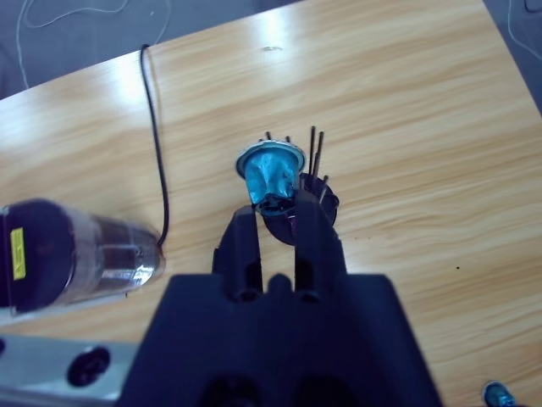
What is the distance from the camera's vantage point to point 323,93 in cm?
41.2

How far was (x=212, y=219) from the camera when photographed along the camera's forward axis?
1.282 ft

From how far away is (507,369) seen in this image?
0.322 metres

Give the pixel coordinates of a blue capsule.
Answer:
[271,174]

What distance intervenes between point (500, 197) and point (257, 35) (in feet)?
1.536

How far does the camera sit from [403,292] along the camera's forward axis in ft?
1.154

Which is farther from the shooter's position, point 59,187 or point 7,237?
point 59,187

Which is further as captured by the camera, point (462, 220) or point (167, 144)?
point (167, 144)

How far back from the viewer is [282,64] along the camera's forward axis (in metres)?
0.427

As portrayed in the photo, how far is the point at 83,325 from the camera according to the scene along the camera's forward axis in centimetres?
37.6

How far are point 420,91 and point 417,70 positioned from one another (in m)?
0.037

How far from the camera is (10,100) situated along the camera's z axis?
462 millimetres

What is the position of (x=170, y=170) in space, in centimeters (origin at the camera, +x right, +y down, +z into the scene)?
(-17.5, -7.4, 40.9)

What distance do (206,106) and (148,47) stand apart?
0.168 m

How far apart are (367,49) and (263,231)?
35.0cm

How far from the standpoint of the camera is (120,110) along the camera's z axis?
1.425 ft

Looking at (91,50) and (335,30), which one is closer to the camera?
(335,30)

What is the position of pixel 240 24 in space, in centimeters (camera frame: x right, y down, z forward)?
(-6.6, -34.1, 44.6)
